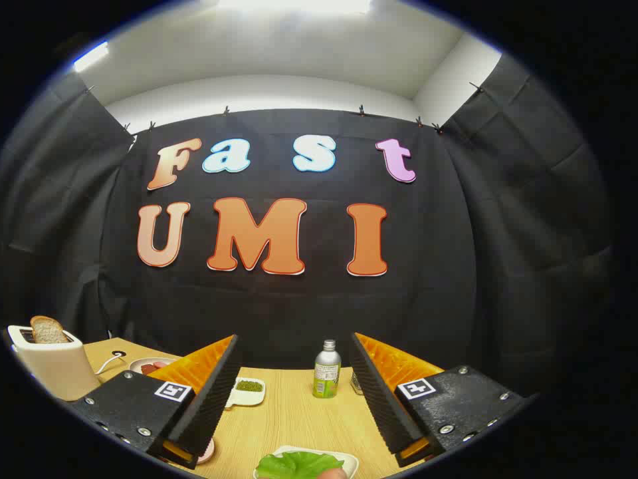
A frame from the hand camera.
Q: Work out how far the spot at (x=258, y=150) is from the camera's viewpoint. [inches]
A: I'd say 37.5 in.
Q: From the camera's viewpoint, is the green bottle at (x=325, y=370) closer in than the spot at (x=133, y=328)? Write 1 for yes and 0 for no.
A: 1
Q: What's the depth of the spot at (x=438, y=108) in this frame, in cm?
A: Estimated at 107.1 cm.
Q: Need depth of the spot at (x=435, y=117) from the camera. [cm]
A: I'd estimate 111.9 cm.
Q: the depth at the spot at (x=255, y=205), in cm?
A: Roughly 86.1 cm from the viewpoint.
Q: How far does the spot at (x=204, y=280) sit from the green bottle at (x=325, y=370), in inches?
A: It's about 24.0 in.
